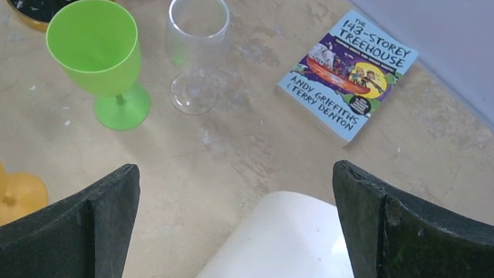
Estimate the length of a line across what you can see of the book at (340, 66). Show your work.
Actual size ~ 12.8 cm
Opposite edges: (314, 46), (383, 99)
Apparent size = sqrt((383 - 314)**2 + (99 - 46)**2) = 87 px
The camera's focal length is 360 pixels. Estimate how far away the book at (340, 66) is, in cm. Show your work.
Depth = focal length * actual size / apparent size = 360 * 12.8 / 87 = 53.0 cm
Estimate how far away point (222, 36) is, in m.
0.34
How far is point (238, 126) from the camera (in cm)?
50.0
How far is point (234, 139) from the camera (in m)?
0.49
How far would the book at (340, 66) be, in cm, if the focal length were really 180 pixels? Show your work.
Depth = focal length * actual size / apparent size = 180 * 12.8 / 87 = 26.5 cm
